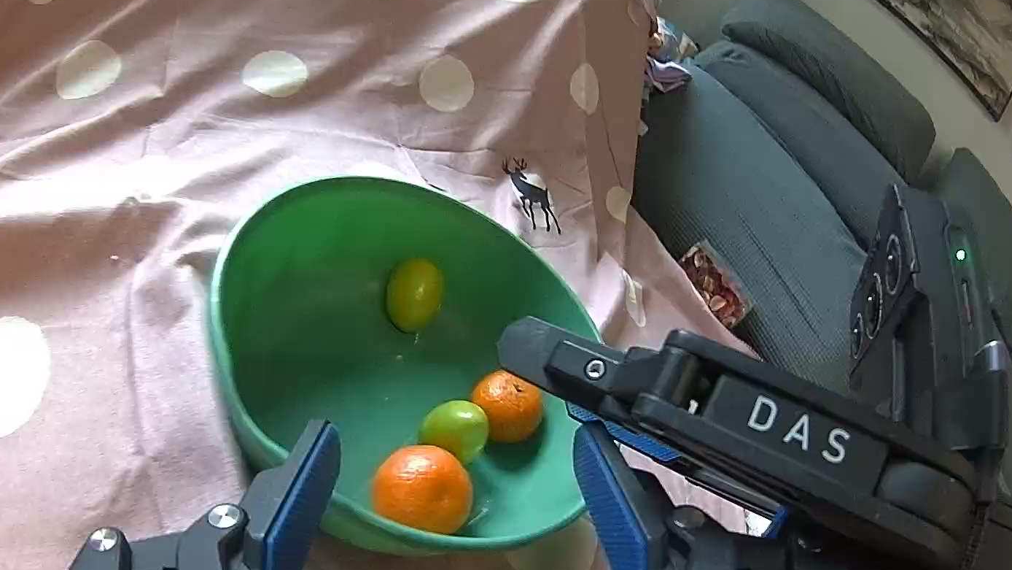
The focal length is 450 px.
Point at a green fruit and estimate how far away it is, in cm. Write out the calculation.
Pixel: (456, 429)
Edges: (427, 413), (487, 442)
Apparent size = sqrt((487 - 427)**2 + (442 - 413)**2) = 67 px
True size ~ 3.3 cm
Distance = focal length * true size / apparent size = 450 * 3.3 / 67 = 22.2 cm
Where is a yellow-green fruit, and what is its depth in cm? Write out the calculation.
Pixel: (415, 294)
Edges: (414, 257), (414, 333)
Apparent size = 333 - 257 = 76 px
True size ~ 4.7 cm
Distance = focal length * true size / apparent size = 450 * 4.7 / 76 = 27.8 cm
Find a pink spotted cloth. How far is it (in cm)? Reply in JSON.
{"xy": [170, 130], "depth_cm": 29.3}
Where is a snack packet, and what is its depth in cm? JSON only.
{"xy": [717, 287], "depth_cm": 54.7}
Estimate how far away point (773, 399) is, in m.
0.067
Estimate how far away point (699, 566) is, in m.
0.061
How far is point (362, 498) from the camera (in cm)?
20.2
